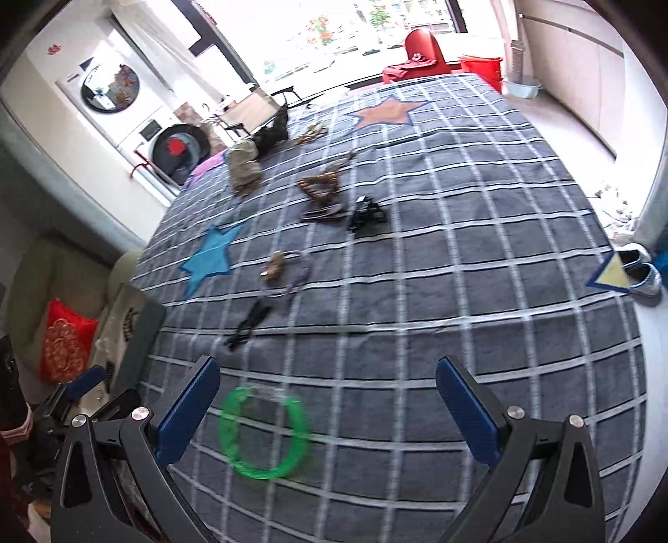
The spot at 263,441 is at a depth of 162 mm.
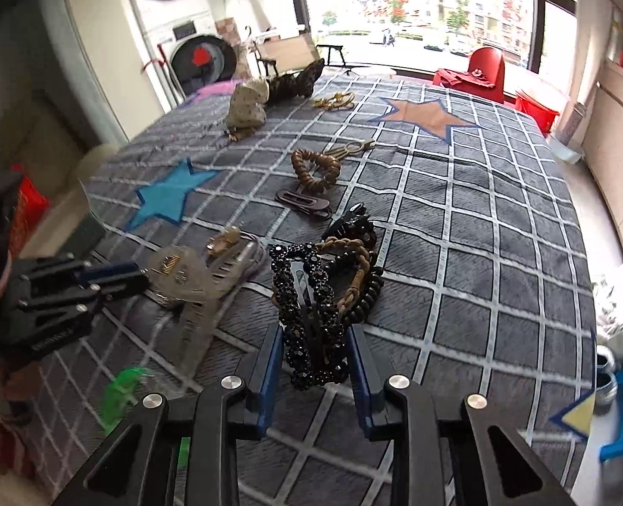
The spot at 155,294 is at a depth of 186 mm.
